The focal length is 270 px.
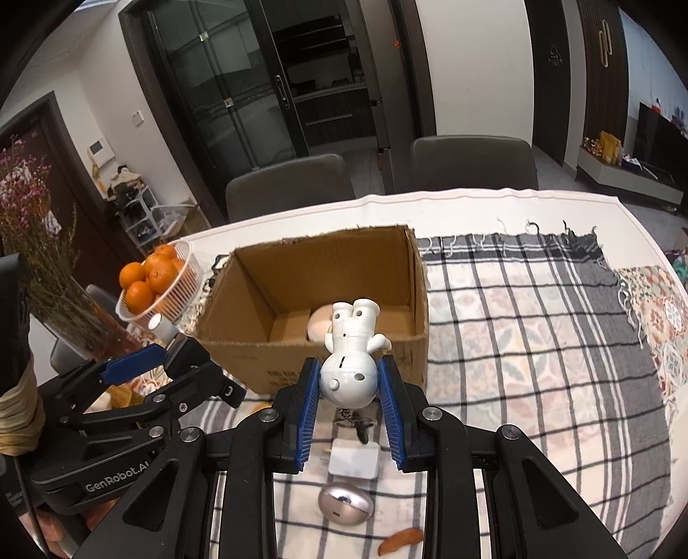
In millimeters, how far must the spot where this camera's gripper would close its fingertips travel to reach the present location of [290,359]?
116

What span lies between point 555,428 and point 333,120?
341.6cm

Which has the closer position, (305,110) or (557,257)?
(557,257)

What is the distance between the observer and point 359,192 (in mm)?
2053

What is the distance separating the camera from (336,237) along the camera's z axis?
0.986ft

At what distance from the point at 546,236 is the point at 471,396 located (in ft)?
1.235

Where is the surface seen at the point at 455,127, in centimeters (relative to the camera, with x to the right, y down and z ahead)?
(55.3, -87.0, 108.8)

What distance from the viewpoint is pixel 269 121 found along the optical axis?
1231 millimetres

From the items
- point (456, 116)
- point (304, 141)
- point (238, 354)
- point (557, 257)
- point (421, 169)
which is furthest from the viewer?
point (304, 141)

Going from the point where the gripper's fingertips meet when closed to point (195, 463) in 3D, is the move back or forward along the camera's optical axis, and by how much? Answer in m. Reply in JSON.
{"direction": "back", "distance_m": 0.077}

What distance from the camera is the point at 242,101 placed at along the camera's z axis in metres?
1.113

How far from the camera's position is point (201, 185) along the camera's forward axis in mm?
1493

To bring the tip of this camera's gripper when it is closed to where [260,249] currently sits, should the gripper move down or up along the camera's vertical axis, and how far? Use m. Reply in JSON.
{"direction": "up", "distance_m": 0.096}

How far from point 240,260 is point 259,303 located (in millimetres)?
76

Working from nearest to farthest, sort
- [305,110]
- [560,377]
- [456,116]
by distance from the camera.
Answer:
1. [560,377]
2. [456,116]
3. [305,110]

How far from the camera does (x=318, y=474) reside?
0.266m

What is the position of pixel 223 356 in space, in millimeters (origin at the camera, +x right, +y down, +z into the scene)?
(-128, 62, 247)

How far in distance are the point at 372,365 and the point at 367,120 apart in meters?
3.352

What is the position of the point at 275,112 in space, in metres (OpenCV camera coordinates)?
(-0.404, -1.029, 1.184)

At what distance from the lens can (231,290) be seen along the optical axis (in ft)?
1.036

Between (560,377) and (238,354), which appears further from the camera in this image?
(560,377)

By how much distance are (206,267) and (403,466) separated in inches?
25.70

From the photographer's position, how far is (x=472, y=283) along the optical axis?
1.293 feet

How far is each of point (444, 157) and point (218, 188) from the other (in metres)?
1.584

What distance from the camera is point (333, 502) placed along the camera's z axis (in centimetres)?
21.9

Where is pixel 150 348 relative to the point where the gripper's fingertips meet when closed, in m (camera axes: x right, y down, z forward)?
(-0.154, 0.004, 0.031)

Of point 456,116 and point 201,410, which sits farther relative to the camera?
point 456,116
